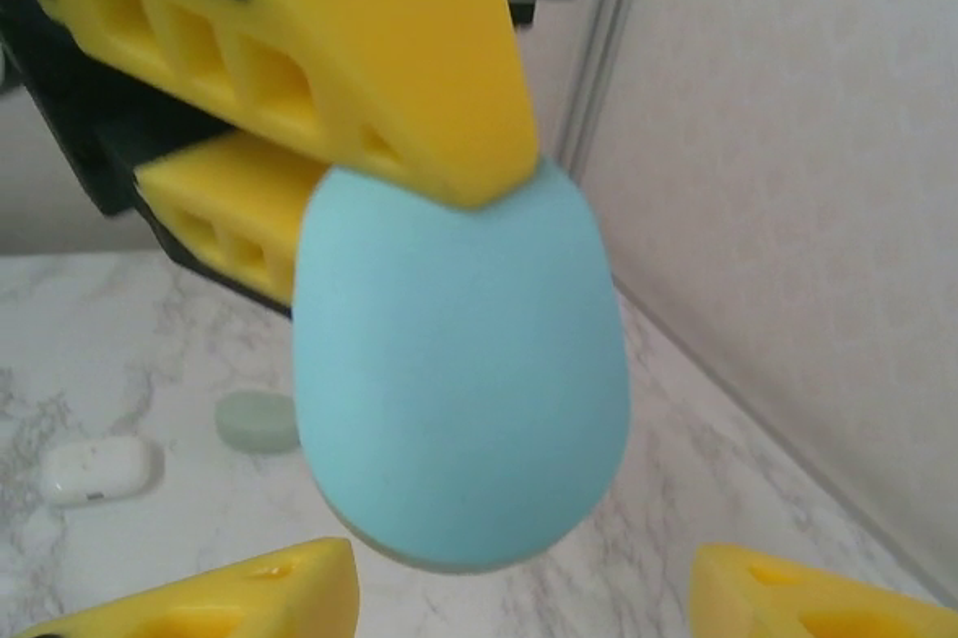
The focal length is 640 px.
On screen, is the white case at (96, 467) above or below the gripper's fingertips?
Above
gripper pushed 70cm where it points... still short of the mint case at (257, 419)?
No
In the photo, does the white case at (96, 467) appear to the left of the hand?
Yes
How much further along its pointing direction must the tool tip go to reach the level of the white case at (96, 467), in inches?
9.8in
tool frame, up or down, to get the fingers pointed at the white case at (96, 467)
Down
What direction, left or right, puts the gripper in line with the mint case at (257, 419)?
Left
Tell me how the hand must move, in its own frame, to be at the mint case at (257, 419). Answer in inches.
Left: 7.4in, down: 7.3in, forward: 12.1in
